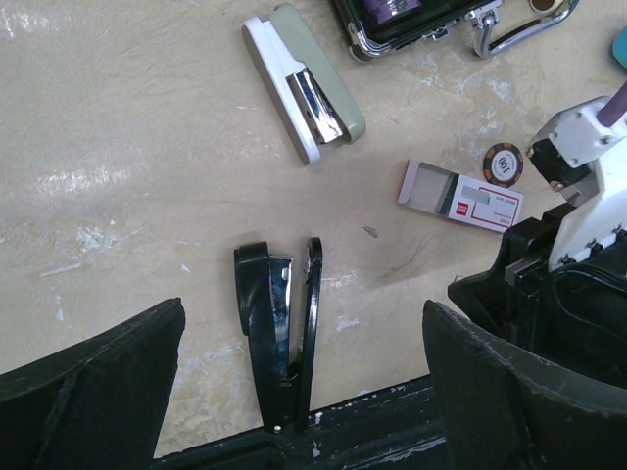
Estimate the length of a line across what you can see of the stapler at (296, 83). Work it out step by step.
True size: about 4.6 cm
Endpoints: (271, 96), (331, 66)
Size in the image = sqrt((331 - 271)^2 + (96 - 66)^2) = 67 px
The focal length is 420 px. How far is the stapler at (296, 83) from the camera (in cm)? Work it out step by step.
Distance from the camera = focal length * true size / size in the image = 420 * 4.6 / 67 = 28.8 cm
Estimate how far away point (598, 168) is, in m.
0.180
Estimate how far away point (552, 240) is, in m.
0.217
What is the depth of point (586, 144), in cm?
17.8
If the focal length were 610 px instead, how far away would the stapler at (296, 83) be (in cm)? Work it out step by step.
Distance from the camera = focal length * true size / size in the image = 610 * 4.6 / 67 = 41.9 cm
